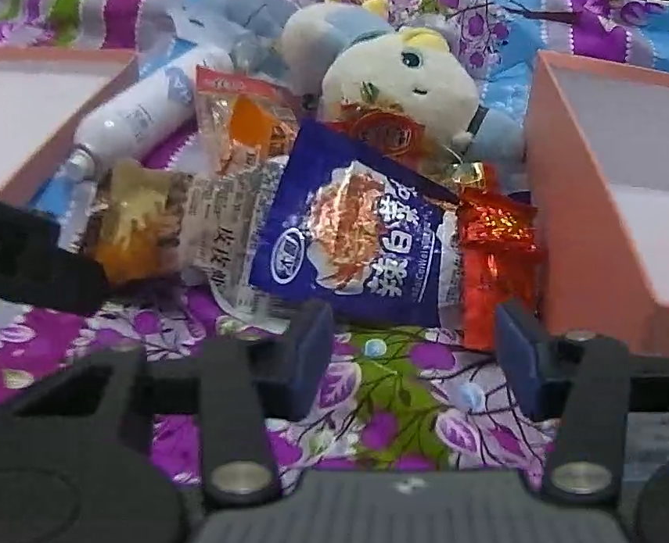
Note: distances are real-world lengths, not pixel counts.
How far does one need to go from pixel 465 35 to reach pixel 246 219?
461 millimetres

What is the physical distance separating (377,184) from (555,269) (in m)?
0.121

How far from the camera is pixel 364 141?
1.252 feet

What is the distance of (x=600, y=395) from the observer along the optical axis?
7.5 cm

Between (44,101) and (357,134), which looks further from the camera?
(44,101)

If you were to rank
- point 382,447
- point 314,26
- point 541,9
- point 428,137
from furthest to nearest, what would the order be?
point 541,9, point 314,26, point 428,137, point 382,447

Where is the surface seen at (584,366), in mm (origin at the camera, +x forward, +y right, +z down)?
(84, 38, 16)

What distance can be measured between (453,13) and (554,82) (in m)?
0.338

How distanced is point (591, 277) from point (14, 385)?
299 mm

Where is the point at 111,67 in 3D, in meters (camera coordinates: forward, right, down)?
(0.601, -0.261, -0.220)

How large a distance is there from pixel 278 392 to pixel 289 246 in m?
0.240

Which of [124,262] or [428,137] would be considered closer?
[124,262]

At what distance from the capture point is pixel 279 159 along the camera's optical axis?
35.8 centimetres

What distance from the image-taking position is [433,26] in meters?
0.585

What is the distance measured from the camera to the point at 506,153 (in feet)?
1.478

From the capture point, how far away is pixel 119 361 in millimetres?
89

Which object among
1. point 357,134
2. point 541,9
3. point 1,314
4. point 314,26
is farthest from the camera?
point 541,9

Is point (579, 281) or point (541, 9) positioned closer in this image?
point (579, 281)

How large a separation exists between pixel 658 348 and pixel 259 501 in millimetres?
180

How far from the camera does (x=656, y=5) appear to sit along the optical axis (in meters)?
0.662

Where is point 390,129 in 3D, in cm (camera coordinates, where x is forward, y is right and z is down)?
(38.8, 3.7, -9.7)

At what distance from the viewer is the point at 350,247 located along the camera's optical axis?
1.103 feet

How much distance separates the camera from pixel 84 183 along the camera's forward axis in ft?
1.385
